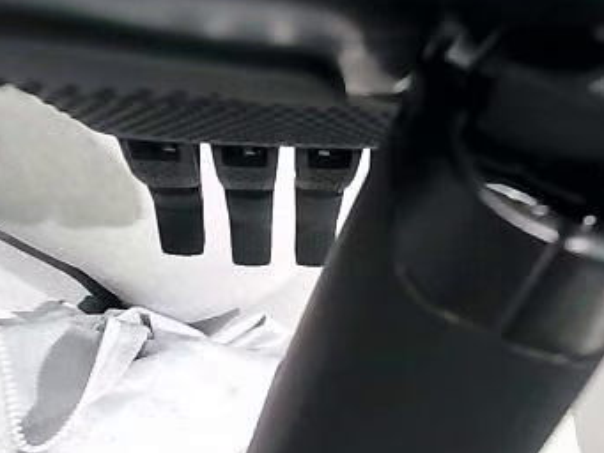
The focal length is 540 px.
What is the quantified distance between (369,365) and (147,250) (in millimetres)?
269

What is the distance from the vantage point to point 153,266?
12.23 inches

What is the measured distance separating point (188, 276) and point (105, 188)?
7.8cm

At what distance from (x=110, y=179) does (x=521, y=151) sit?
243 millimetres

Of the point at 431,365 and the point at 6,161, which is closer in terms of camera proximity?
the point at 431,365

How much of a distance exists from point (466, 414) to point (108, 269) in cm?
28.7

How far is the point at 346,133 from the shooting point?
0.248 ft

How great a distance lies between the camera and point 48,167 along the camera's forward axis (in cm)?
25.4

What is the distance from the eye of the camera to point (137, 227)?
0.289m

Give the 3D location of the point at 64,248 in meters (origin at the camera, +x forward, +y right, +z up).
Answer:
(0.290, -0.127, -0.012)

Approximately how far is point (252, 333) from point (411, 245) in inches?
12.13

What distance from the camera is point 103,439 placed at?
23.9 centimetres

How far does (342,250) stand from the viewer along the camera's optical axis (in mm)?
53

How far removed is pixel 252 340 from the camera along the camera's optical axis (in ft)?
1.114

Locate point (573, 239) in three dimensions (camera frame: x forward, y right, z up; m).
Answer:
(0.043, 0.022, -0.001)

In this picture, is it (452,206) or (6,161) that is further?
(6,161)

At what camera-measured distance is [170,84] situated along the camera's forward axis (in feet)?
0.204

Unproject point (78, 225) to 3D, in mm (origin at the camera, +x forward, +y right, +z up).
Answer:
(280, -114, 0)

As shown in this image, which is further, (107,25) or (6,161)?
(6,161)

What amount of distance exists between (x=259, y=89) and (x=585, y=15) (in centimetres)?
3.2

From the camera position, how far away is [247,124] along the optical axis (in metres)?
0.074
